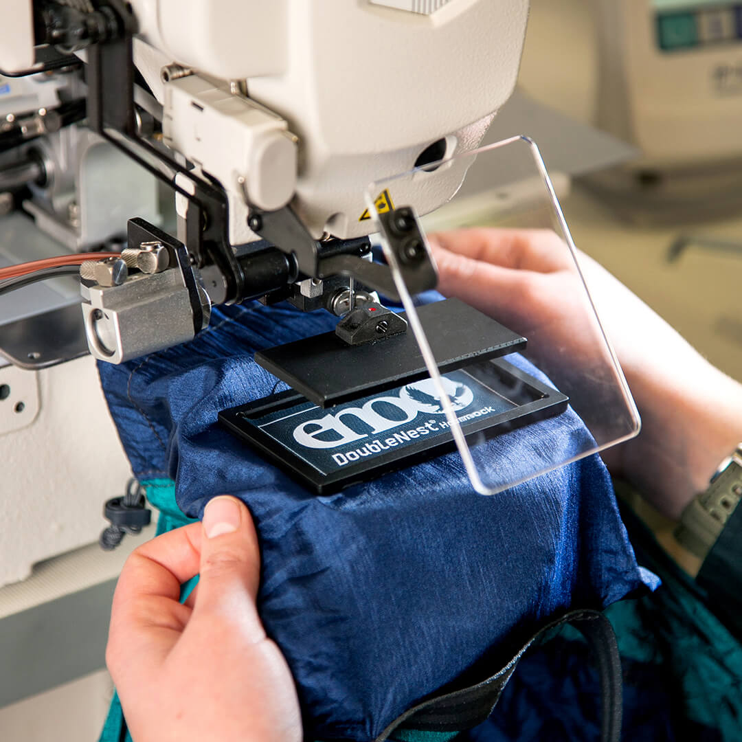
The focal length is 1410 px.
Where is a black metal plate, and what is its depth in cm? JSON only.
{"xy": [385, 433], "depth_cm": 56.8}
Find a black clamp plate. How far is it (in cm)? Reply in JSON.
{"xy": [389, 354], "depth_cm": 57.7}
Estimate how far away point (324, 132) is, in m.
0.497
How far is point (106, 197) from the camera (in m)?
0.739
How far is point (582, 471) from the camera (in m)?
0.600
